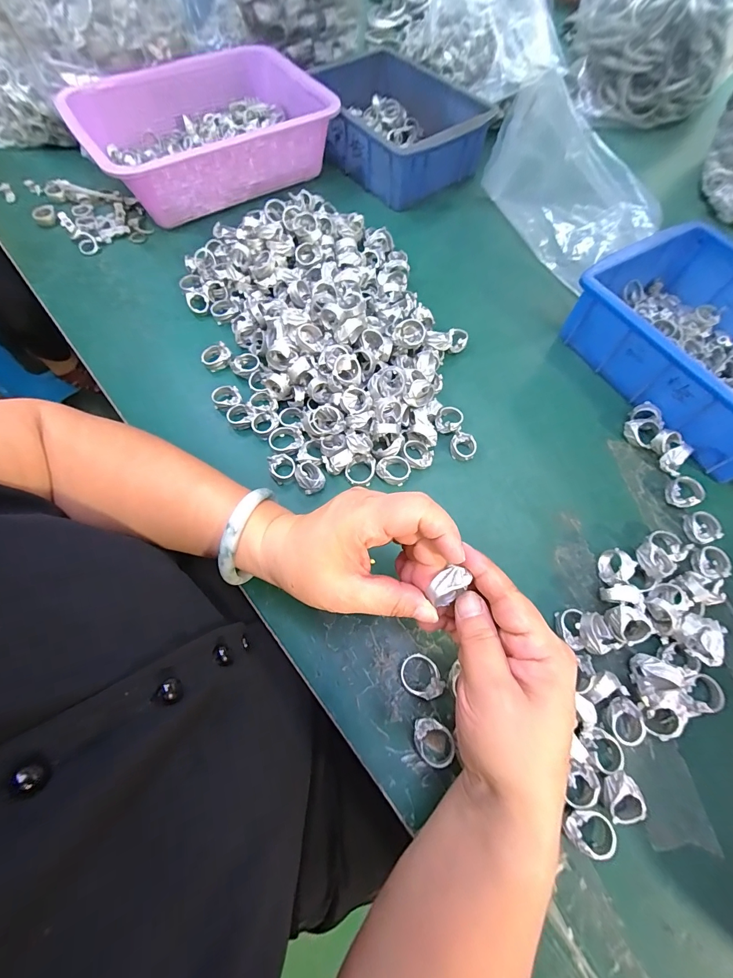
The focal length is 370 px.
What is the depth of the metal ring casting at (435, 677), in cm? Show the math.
Endpoints: (409, 655), (431, 700)
Real span ≈ 3.6 cm
Span in pixels = √((431 − 409)² + (700 − 655)²) = 50 px
Distance = focal length × real span / span in pixels = 370 × 3.6 / 50 = 26.6 cm
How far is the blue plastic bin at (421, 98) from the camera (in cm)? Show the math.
Endpoints: (312, 73), (478, 164)
Real span ≈ 27.5 cm
Span in pixels = √((478 − 312)² + (164 − 73)²) = 189 px
Distance = focal length × real span / span in pixels = 370 × 27.5 / 189 = 53.8 cm
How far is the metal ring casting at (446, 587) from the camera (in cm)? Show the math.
Endpoints: (430, 602), (467, 569)
Real span ≈ 2.9 cm
Span in pixels = √((467 − 430)² + (602 − 569)²) = 50 px
Distance = focal length × real span / span in pixels = 370 × 2.9 / 50 = 21.5 cm
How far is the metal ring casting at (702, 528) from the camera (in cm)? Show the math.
Endpoints: (683, 528), (722, 528)
Real span ≈ 3.4 cm
Span in pixels = 722 − 683 = 39 px
Distance = focal length × real span / span in pixels = 370 × 3.4 / 39 = 32.3 cm
